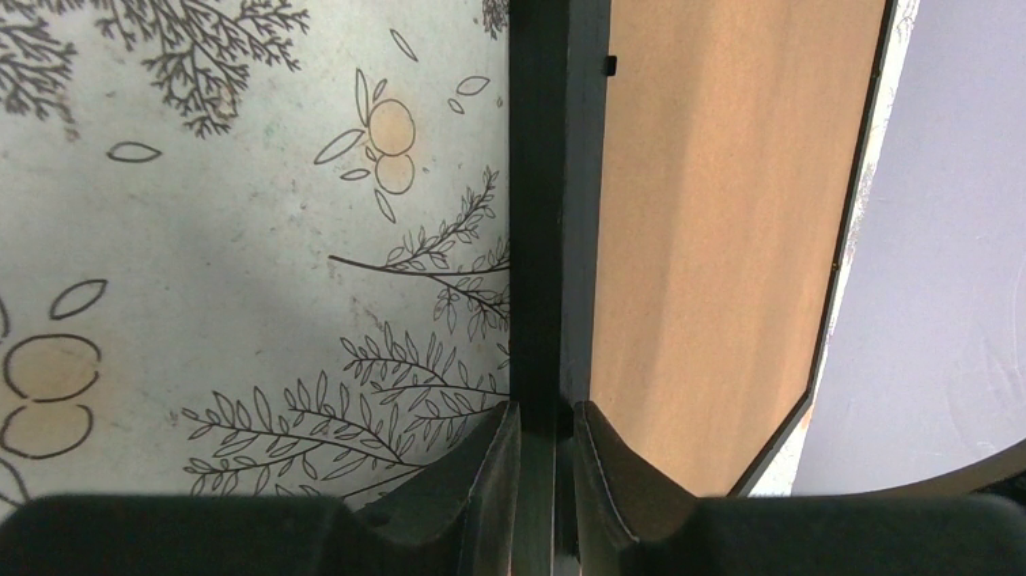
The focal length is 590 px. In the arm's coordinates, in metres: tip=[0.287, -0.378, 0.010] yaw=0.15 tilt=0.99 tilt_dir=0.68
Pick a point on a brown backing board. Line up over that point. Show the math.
Brown backing board: pixel (734, 112)
Going straight down, the gripper lands at: (543, 405)
Error right in the image ≈ 0.112 m
Error up in the image ≈ 0.064 m
Image right, in the arm's axes = (cos(yaw), sin(yaw)) = (cos(0.15), sin(0.15)) = (0.989, 0.149)
Image up, in the arm's axes = (-sin(yaw), cos(yaw)) = (-0.149, 0.989)
Move = error right × image right + error up × image up = 0.112 × (0.989, 0.149) + 0.064 × (-0.149, 0.989) = (0.101, 0.080) m
New position = tip + move = (0.287, -0.378) + (0.101, 0.080) = (0.388, -0.298) m
Length of the move = √(0.101² + 0.080²) = 0.129 m
Lined up already (within 0.02 m)? 0.129 ≥ 0.02, so no
